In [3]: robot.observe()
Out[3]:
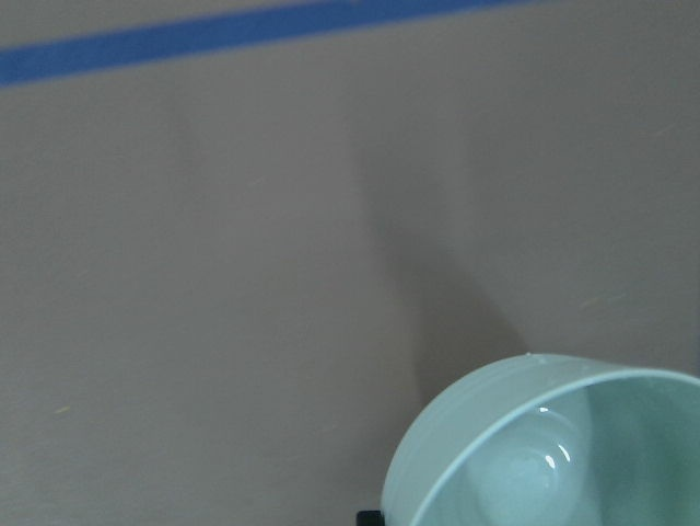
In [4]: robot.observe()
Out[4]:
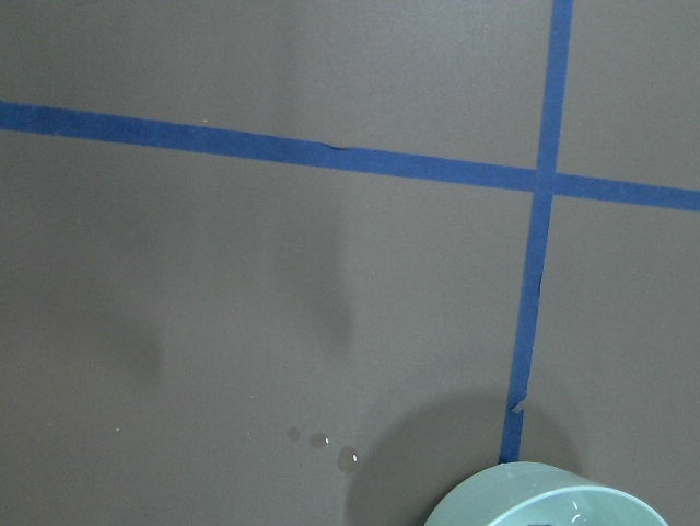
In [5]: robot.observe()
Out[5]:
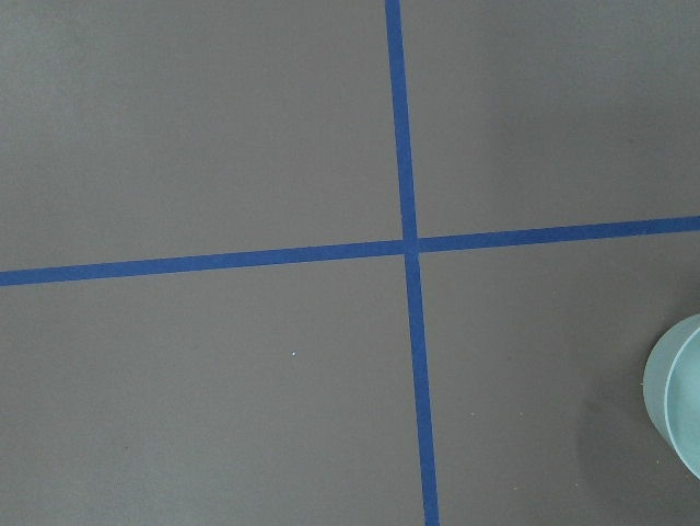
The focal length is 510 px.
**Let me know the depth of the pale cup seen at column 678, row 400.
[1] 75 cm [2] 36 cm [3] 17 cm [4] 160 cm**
2

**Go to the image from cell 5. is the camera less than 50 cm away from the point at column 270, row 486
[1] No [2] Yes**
2

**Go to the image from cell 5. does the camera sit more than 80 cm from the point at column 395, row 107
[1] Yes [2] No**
2

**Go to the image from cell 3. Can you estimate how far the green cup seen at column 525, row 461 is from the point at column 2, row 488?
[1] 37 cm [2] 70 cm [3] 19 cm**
3

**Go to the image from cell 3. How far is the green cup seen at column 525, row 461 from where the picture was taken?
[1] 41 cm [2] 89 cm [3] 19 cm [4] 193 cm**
3

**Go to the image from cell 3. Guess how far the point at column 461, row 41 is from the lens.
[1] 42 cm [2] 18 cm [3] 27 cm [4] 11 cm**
2

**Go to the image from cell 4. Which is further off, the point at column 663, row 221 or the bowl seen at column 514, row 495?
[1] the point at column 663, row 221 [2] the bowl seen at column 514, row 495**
1

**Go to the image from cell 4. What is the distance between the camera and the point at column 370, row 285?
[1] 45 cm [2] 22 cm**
2

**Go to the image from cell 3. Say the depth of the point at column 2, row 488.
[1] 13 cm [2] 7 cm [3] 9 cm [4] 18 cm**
4

